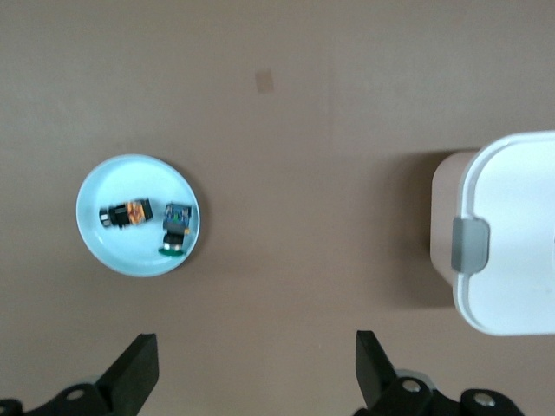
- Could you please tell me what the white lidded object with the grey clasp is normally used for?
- Storing things
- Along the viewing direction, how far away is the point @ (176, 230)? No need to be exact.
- Estimated at 0.49 metres.
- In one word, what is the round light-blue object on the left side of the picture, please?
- Plate
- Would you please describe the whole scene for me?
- A light-blue plate holding two small dark objects, one with orange on it and one with blue and green, sits on a plain beige surface. A white container with a lid and a grey clasp is partly visible on the right. Black gripper parts show along the bottom edge.
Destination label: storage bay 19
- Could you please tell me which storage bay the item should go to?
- Storage bay 19
